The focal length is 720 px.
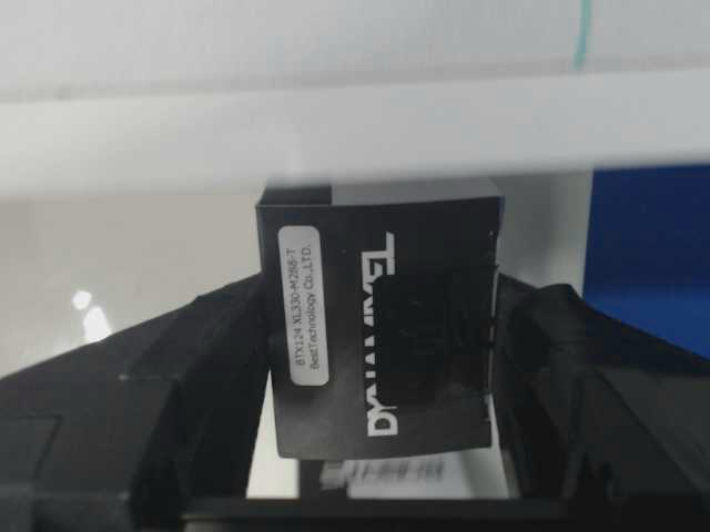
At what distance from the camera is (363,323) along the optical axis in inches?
5.35

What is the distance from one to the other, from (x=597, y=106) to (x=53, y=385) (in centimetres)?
9.1

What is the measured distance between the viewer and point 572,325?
0.367ft

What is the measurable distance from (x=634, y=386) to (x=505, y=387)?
4.0 cm

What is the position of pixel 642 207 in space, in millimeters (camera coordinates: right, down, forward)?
(84, -20, 207)

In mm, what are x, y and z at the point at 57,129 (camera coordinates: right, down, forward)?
(-47, -24, 115)

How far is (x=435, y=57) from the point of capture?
0.112 metres

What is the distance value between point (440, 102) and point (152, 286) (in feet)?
0.392

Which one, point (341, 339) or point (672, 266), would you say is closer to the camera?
point (341, 339)

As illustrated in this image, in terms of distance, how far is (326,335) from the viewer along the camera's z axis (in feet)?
0.450

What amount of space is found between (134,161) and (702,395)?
0.295 feet

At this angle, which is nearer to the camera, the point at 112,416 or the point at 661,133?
the point at 112,416

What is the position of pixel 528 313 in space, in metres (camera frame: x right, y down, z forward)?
(0.029, 0.006, 0.118)

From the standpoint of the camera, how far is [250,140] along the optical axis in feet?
0.383

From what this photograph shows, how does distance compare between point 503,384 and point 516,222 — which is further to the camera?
point 516,222

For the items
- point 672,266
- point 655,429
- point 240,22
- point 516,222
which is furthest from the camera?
point 672,266

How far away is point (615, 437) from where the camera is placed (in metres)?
0.081

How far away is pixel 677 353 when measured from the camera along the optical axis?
101 millimetres

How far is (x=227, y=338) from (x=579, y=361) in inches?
2.10

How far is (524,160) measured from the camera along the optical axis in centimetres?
11.9

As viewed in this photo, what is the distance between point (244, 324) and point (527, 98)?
60 mm

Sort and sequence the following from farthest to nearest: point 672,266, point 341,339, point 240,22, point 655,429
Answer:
1. point 672,266
2. point 341,339
3. point 240,22
4. point 655,429

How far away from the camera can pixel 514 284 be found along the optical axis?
14.0cm
